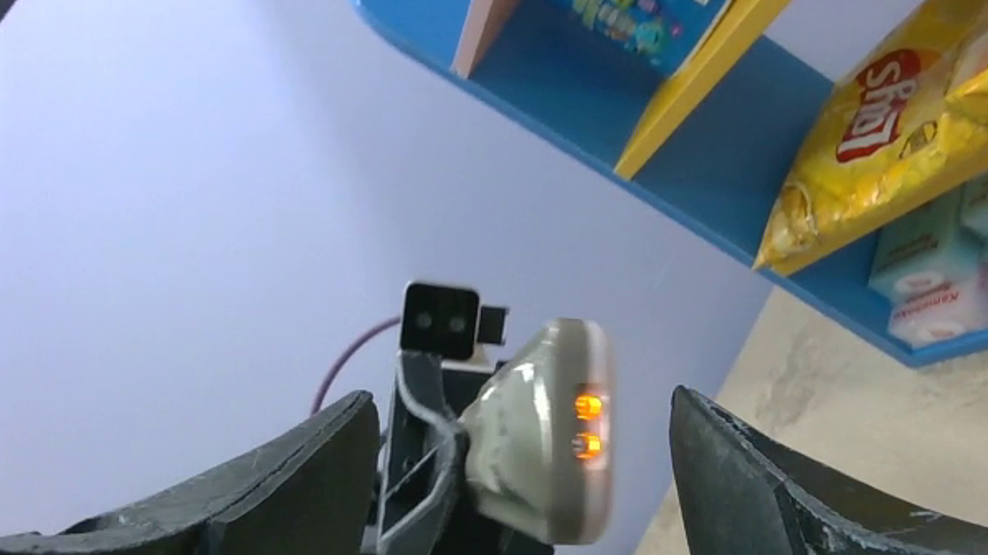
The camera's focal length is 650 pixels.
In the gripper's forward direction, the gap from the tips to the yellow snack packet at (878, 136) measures 24.3 cm.
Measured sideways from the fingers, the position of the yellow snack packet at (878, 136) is 20.5 cm right.
